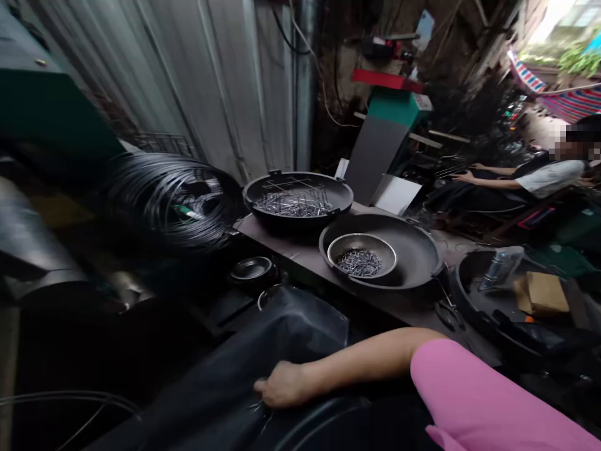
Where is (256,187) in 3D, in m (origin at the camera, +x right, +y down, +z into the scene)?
(-0.156, -0.198, 0.860)

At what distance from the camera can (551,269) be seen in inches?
18.13

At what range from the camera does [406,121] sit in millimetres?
1191

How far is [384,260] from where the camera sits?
0.613m

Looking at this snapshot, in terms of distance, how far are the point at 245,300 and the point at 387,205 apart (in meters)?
1.330

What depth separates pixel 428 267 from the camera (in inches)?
22.56

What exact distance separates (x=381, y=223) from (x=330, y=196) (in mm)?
287

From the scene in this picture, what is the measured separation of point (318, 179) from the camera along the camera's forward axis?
2.901 ft

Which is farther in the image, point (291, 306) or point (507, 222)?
point (507, 222)

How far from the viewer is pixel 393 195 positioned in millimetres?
1555

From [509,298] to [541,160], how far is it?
1.238 meters

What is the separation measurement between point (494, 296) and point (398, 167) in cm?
152.5

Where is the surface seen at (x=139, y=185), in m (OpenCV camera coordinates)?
(-0.267, -0.092, 0.444)

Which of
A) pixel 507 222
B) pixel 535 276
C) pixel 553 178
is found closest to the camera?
pixel 535 276

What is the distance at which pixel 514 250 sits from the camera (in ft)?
1.417

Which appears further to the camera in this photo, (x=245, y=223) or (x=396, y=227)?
(x=245, y=223)

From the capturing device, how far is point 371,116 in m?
1.322

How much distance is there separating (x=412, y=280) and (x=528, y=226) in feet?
4.367

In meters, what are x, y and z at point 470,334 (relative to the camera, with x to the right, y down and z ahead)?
(0.456, 0.397, 0.428)

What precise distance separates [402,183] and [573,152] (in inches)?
40.91

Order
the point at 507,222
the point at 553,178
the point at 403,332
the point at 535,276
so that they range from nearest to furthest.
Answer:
the point at 403,332
the point at 535,276
the point at 553,178
the point at 507,222

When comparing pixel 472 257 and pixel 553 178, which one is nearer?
pixel 472 257

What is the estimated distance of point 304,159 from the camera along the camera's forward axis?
65.40 inches
